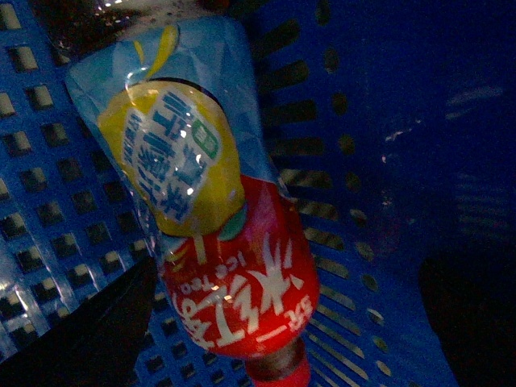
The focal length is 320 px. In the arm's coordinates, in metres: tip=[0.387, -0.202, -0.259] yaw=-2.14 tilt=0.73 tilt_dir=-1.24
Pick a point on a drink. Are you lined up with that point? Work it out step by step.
Drink: pixel (233, 267)
Where the gripper would land if lowered vertically: (263, 262)
Offset right in the picture ≈ -0.010 m
Offset up in the picture ≈ -0.001 m
Picture right, in the arm's axes = (cos(yaw), sin(yaw)) = (cos(-2.14), sin(-2.14)) = (-0.539, -0.842)
Picture up, in the arm's axes = (-sin(yaw), cos(yaw)) = (0.842, -0.539)
Move = offset right × picture right + offset up × picture up = -0.010 × (-0.539, -0.842) + (-0.001) × (0.842, -0.539) = (0.005, 0.009) m
Goal = tip + move = (0.387, -0.202) + (0.005, 0.009) = (0.392, -0.193) m
Length of the move = √(0.005² + 0.009²) = 0.010 m
Lined up (within 0.02 m)? 0.010 < 0.02, so yes
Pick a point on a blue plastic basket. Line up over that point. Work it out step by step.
Blue plastic basket: pixel (49, 161)
Where the gripper would land if lowered vertically: (263, 262)
Offset right in the picture ≈ -0.067 m
Offset up in the picture ≈ 0.036 m
Picture right, in the arm's axes = (cos(yaw), sin(yaw)) = (cos(-2.14), sin(-2.14)) = (-0.539, -0.842)
Picture up, in the arm's axes = (-sin(yaw), cos(yaw)) = (0.842, -0.539)
Move = offset right × picture right + offset up × picture up = -0.067 × (-0.539, -0.842) + 0.036 × (0.842, -0.539) = (0.066, 0.037) m
Goal = tip + move = (0.387, -0.202) + (0.066, 0.037) = (0.453, -0.165) m
Length of the move = √(0.066² + 0.037²) = 0.076 m
Lined up already (within 0.02 m)? 0.076 ≥ 0.02, so no
